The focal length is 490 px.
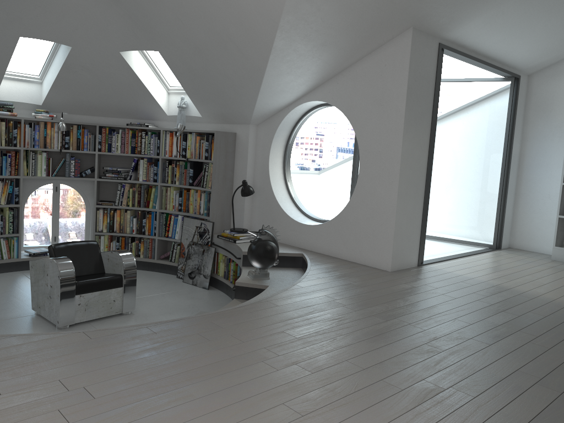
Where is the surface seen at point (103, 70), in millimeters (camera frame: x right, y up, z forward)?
(-2297, 1626, 6295)

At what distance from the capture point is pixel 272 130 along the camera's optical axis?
20.6ft

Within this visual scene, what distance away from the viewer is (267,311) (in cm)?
350

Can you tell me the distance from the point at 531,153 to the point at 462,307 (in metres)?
3.86

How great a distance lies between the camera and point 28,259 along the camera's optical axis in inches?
261

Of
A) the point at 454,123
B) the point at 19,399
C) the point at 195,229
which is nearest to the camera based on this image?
the point at 19,399

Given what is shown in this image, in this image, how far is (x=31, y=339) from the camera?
274cm

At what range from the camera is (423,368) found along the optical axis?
2.72 meters

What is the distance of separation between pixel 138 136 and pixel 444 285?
457 cm

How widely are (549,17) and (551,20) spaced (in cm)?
11

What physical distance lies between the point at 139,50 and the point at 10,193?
8.27ft

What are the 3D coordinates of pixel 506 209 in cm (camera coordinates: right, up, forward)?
(317, -18, 687)

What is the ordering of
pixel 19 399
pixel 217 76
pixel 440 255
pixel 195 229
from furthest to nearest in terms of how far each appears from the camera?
pixel 195 229, pixel 440 255, pixel 217 76, pixel 19 399

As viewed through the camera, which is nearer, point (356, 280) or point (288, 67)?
point (356, 280)

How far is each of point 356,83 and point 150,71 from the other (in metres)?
2.92

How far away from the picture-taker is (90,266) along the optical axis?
5.28m

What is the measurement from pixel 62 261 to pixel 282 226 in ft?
8.50

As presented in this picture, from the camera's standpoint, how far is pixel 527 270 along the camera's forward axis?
5.54 metres

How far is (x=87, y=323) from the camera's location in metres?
4.89

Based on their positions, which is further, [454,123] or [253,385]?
[454,123]

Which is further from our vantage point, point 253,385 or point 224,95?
point 224,95

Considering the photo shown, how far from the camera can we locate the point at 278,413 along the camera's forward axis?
2142mm

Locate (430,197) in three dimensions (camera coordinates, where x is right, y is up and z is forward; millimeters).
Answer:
(8481, -34, 27895)
